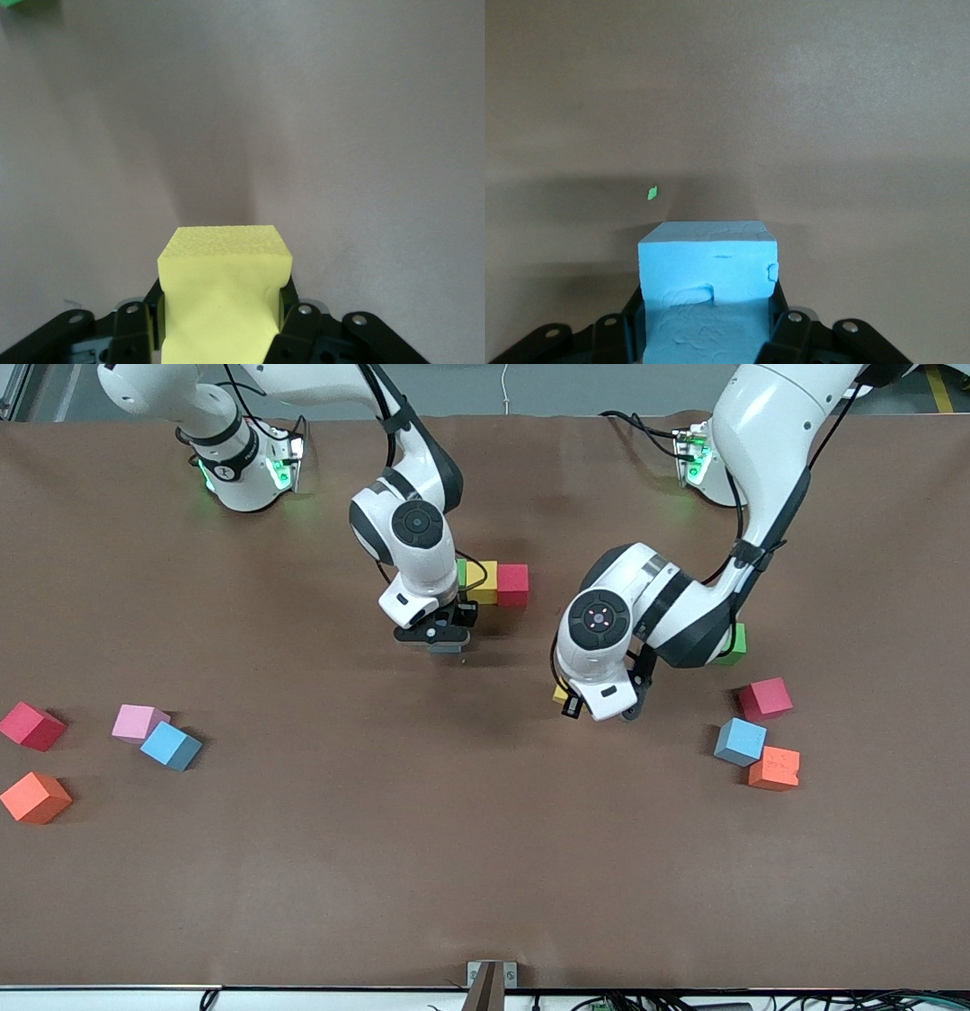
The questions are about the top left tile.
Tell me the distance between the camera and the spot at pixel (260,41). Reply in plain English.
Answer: The camera is 9.2 inches from the spot at pixel (260,41).
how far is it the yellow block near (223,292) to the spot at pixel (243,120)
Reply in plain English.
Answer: Around 5.9 inches.
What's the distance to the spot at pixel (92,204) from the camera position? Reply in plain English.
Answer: Around 10.8 inches.
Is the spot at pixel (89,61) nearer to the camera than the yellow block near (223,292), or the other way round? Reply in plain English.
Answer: That would be the yellow block near (223,292).
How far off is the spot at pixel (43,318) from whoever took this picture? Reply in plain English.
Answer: The spot at pixel (43,318) sits about 11.9 inches away.
